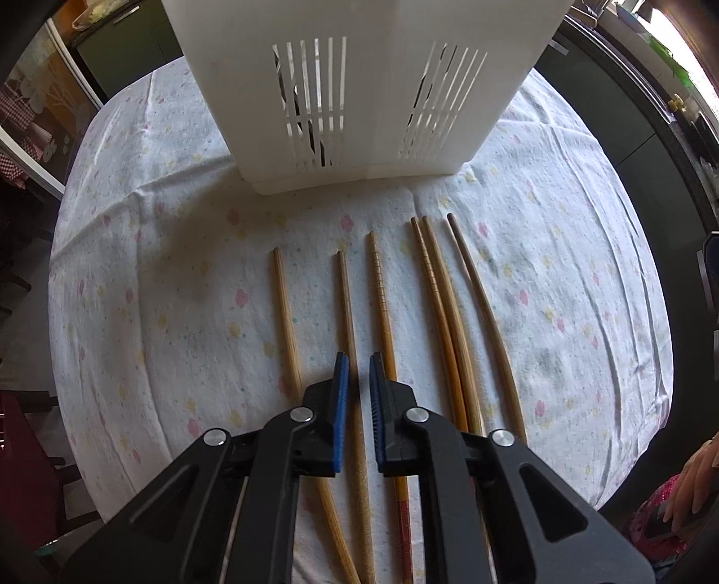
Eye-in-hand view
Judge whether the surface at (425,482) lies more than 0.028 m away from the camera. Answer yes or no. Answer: Yes.
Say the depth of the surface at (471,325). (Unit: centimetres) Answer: 14 cm.
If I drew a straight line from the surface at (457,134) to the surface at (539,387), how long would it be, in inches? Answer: 6 in.
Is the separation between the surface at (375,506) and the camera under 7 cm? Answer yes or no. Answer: No.
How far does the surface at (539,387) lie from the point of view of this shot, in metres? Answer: 0.14 m.
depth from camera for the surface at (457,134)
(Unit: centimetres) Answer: 12 cm.
